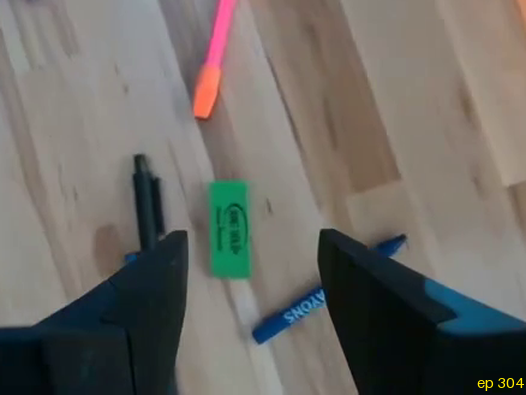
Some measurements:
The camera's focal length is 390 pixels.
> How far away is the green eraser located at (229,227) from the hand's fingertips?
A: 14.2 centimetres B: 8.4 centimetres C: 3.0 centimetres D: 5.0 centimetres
B
